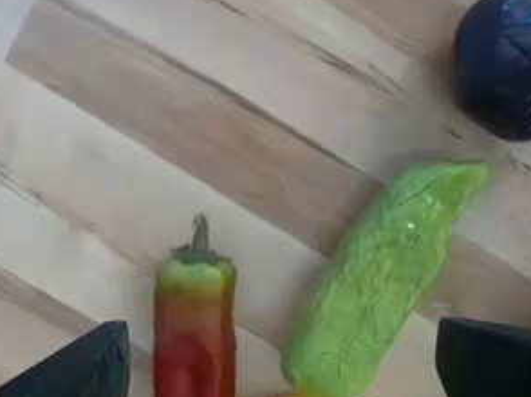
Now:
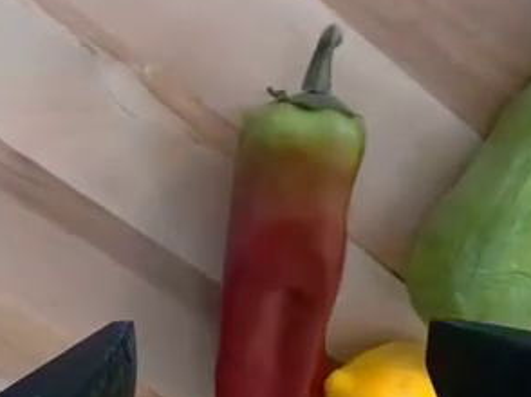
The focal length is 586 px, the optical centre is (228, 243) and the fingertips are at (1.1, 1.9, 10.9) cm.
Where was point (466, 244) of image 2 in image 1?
[298, 335]
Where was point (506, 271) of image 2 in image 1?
[318, 353]
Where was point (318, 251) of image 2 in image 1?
[204, 347]
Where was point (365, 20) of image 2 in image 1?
[241, 195]
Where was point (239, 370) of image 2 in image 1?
out of view
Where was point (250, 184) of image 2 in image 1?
[161, 307]
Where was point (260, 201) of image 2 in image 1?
[168, 318]
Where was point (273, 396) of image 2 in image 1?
out of view
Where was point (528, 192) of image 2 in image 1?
[327, 303]
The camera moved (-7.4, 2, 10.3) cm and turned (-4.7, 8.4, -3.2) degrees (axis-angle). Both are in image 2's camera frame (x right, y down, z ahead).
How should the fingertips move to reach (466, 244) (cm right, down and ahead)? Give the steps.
Same point in image 1: (298, 335)
Lens distortion: small
Without the rotation = (298, 335) rotated by (4.7, -8.4, 3.2) degrees = (208, 287)
Parallax in x = 208 - 466 = -258 px
Pixels from centre = 208 - 228 = -20 px
Depth = (focal length * move right - pixels from centre * move ahead) / parallax = (586 * (-7.4) - (-20) * 10.3) / (-258) = (-4336.4 - (-206)) / (-258) = -4130.4 / (-258) = 16.0 cm
Right of the camera = (x - centre x) * depth / focal length = (466 - 228) * 16.0 / 586 = 6.5 cm
Down from the camera = (y - centre y) * depth / focal length = (244 - 243) * 16.0 / 586 = 0.0 cm
Offset = (right, down, depth) - fingertips = (6.5, 0.0, 16.0) - (1.1, 1.9, 10.9) = (5.4, -1.9, 5.1) cm
Is that point where the fingertips would close? no
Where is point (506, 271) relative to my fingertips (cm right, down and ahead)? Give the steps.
Same point in image 1: (318, 353)
Lens distortion: small
Without the rotation = (318, 353) rotated by (4.7, -8.4, 3.2) degrees = (226, 305)
Parallax in x = 226 - 506 = -280 px
Pixels from centre = 226 - 228 = -2 px
Depth = (focal length * move right - pixels from centre * move ahead) / parallax = (586 * (-7.4) - (-2) * 10.3) / (-280) = (-4336.4 - (-20.6)) / (-280) = -4315.8 / (-280) = 15.4 cm
Right of the camera = (x - centre x) * depth / focal length = (506 - 228) * 15.4 / 586 = 7.3 cm
Down from the camera = (y - centre y) * depth / focal length = (271 - 243) * 15.4 / 586 = 0.7 cm
Offset = (right, down, depth) - fingertips = (7.3, 0.7, 15.4) - (1.1, 1.9, 10.9) = (6.2, -1.2, 4.5) cm
Is that point where the fingertips would close? no
